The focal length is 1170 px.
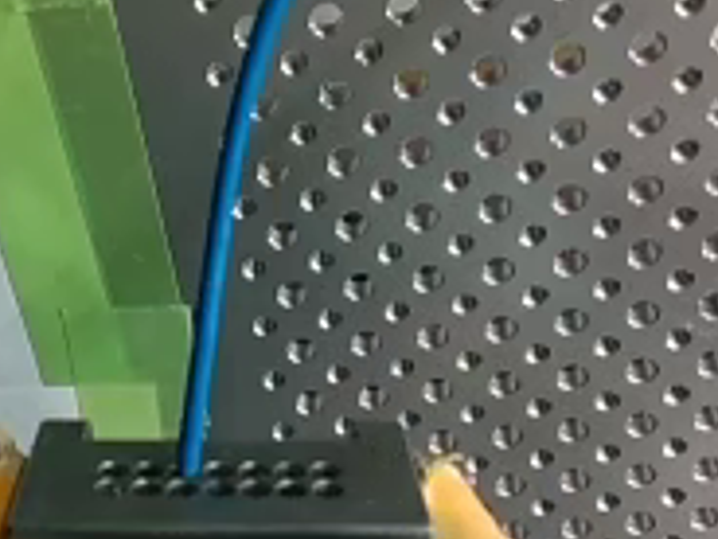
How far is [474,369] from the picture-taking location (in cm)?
36.8

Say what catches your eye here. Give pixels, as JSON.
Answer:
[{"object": "black connector", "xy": [220, 521]}, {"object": "blue cable", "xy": [228, 212]}]

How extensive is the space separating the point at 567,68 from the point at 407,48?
1.67 inches

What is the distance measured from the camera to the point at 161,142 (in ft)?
1.08

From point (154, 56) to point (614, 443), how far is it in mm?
188

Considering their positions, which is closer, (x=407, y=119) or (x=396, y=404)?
(x=407, y=119)

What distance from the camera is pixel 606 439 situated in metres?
0.38

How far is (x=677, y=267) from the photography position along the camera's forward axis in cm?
35.3

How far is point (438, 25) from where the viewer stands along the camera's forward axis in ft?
1.04

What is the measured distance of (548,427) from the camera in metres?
0.38

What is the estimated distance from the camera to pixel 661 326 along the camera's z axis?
1.188 feet

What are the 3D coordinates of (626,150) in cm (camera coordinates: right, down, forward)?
(7.1, -3.2, 33.5)

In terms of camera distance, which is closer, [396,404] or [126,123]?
[126,123]

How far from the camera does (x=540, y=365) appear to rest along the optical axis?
1.206ft

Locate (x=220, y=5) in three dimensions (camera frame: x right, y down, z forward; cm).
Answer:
(-3.6, -6.9, 31.1)

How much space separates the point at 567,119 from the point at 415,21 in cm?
5.0

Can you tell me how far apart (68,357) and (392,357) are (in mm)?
101

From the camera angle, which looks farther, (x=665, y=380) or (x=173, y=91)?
(x=665, y=380)
